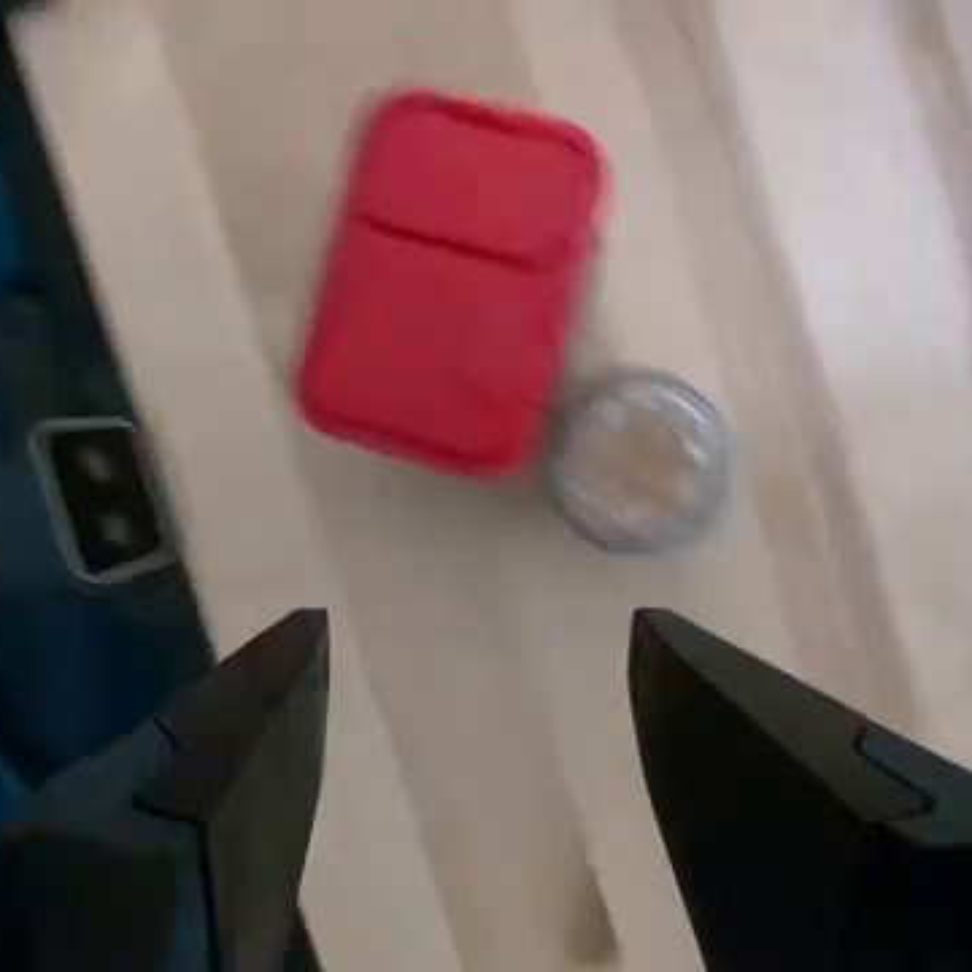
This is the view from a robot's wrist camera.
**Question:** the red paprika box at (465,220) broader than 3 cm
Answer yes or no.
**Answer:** Yes.

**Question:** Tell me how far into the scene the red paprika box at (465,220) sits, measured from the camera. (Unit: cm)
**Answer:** About 15.8 cm.

